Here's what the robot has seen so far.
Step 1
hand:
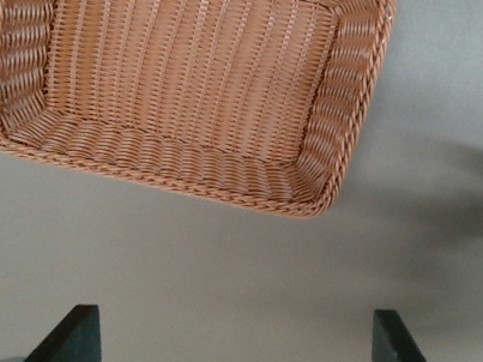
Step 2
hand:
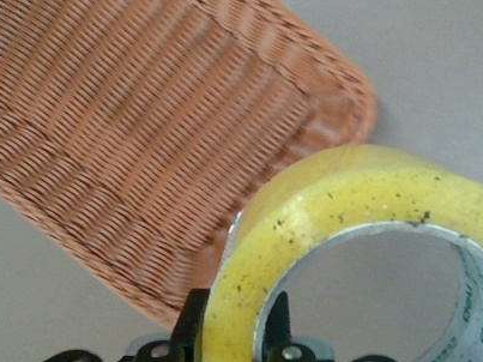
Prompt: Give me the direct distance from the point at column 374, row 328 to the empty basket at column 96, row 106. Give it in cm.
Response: 31.3 centimetres

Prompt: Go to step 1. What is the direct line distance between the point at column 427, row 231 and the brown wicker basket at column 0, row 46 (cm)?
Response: 50.0 centimetres

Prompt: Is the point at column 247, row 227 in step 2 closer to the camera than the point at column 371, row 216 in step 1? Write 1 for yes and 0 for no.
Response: 1

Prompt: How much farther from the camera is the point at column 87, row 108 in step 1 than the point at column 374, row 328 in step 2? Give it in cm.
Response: 6.5 centimetres

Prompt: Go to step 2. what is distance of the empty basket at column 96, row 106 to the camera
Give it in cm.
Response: 40.2 centimetres

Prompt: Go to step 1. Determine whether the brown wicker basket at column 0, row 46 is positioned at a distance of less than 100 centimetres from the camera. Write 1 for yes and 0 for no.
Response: 1

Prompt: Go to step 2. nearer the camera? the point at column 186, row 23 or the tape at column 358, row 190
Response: The tape at column 358, row 190

